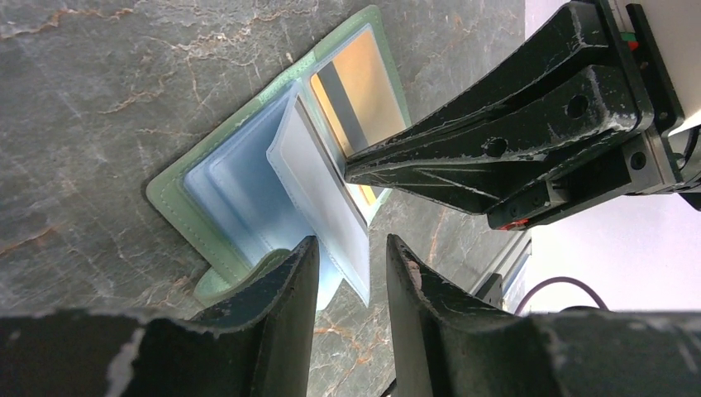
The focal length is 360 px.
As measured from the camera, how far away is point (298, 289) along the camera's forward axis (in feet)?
0.302

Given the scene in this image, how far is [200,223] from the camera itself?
0.134m

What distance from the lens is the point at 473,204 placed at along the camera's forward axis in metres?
0.196

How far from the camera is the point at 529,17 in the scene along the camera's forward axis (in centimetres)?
51.8

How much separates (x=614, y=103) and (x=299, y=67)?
0.125 m

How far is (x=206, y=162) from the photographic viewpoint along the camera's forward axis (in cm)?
12.8

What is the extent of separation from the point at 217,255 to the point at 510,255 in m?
0.466

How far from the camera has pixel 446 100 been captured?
12.15 inches

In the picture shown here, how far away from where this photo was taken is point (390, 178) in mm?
188

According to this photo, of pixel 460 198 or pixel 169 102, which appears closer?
pixel 169 102

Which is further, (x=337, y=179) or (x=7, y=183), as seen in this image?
(x=337, y=179)

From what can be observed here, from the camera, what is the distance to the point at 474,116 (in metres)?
0.154

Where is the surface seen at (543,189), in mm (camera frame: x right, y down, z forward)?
(84, -4, 159)

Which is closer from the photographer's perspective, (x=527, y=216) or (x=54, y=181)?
(x=54, y=181)

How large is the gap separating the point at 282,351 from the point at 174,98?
0.099 metres

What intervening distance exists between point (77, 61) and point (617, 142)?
0.174 metres

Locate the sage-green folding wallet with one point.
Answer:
[240,198]

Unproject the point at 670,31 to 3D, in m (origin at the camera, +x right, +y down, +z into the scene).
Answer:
(0.103, -0.055, 0.116)
